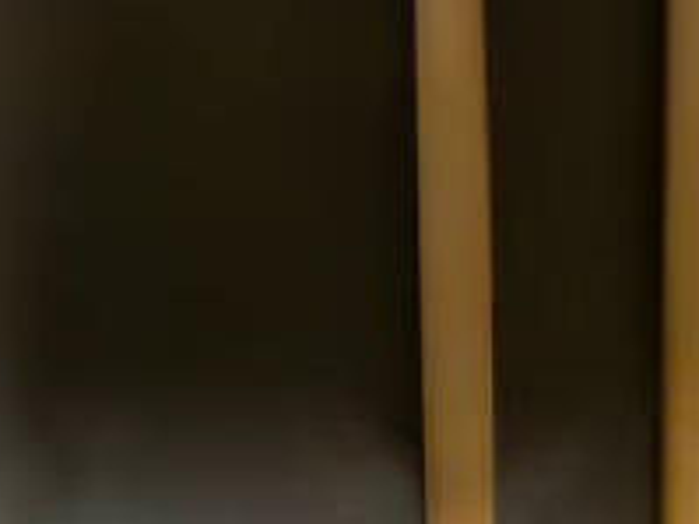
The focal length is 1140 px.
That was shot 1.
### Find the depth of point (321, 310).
126 millimeters

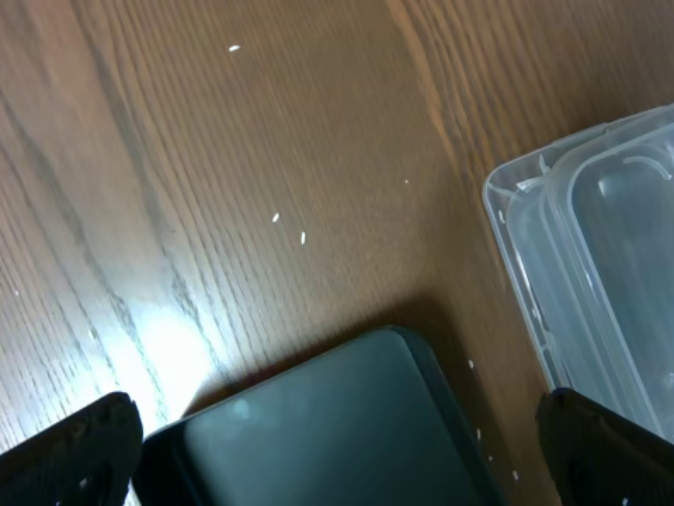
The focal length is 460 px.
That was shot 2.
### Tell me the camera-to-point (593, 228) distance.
292 millimeters

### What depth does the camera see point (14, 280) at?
294 millimeters

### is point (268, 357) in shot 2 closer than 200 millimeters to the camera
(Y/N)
N

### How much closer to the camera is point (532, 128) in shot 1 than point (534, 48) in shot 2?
166 millimeters

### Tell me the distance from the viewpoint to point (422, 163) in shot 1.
126 millimeters

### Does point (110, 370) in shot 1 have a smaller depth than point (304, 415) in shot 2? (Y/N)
Y

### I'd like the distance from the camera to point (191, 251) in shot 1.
124 millimeters

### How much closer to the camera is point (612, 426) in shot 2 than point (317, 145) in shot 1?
54 millimeters

